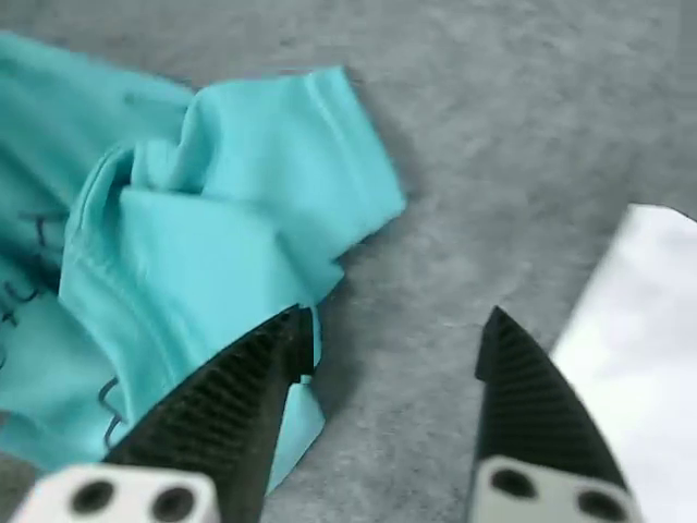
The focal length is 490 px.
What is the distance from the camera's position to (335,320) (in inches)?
9.00

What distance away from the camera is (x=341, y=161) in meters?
0.208

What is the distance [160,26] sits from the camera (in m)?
0.206

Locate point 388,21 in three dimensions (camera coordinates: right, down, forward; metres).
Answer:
(0.018, -0.095, 0.201)

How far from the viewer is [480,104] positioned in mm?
207

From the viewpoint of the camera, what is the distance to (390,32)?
202mm

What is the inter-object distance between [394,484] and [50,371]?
0.568ft

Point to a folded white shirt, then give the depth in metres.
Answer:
[642, 327], 0.210 metres

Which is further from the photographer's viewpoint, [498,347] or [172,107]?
[172,107]

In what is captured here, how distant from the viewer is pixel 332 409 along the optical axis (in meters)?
0.238

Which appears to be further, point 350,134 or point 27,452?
point 27,452

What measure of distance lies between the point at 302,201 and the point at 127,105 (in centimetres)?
8.4

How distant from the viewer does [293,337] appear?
12.4 centimetres

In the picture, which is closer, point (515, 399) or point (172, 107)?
point (515, 399)

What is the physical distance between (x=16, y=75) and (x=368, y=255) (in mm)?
167

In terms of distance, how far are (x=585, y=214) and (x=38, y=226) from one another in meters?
0.241

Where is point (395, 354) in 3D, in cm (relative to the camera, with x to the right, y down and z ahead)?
(2.5, 4.6, 23.1)

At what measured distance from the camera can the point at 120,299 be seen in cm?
21.7
